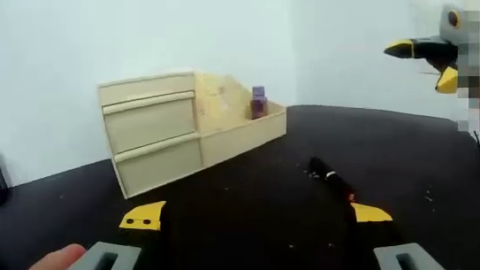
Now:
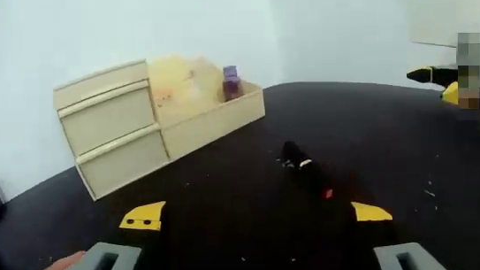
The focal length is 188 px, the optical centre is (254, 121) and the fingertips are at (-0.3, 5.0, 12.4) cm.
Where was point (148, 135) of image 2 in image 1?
[187, 142]
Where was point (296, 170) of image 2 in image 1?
[321, 180]
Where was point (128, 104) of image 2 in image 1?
[172, 111]
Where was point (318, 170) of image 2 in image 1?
[340, 179]
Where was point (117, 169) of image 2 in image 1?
[153, 170]
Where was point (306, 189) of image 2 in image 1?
[320, 195]
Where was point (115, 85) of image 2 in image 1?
[162, 91]
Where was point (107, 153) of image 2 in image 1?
[147, 154]
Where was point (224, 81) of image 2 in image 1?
[252, 100]
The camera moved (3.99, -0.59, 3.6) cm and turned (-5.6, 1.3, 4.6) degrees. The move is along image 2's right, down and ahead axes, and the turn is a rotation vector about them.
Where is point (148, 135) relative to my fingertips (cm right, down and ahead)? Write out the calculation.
Same point in image 1: (187, 142)
Lens distortion: too large to triangulate
Depth by eye ≈ 21.6 cm
Right of the camera ≈ -13.9 cm
Down from the camera ≈ 1.8 cm
From the fingertips = (right, down, depth) - fingertips = (-13.9, 1.8, 21.6) - (-0.3, 5.0, 12.4) = (-13.6, -3.2, 9.2) cm
If I closed now, would that point be between the fingertips? no
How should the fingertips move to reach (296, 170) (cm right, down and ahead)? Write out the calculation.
Same point in image 1: (321, 180)
Lens distortion: too large to triangulate
Depth by eye ≈ 19.0 cm
Right of the camera ≈ 4.4 cm
Down from the camera ≈ 5.1 cm
From the fingertips = (right, down, depth) - fingertips = (4.4, 5.1, 19.0) - (-0.3, 5.0, 12.4) = (4.7, 0.1, 6.6) cm
If I closed now, would that point be between the fingertips? no
